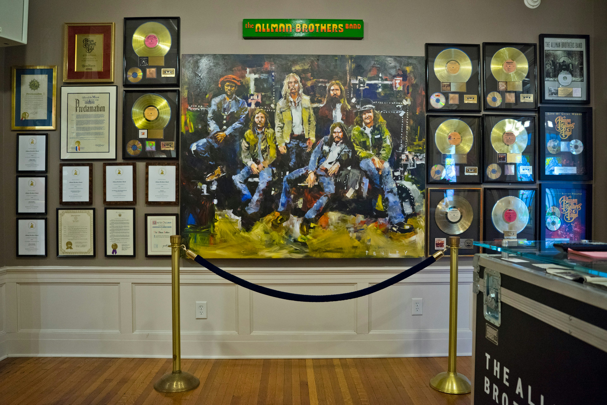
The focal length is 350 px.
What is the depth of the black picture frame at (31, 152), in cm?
309.6
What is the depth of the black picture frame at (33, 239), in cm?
310.7
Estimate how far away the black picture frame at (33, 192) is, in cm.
310.4
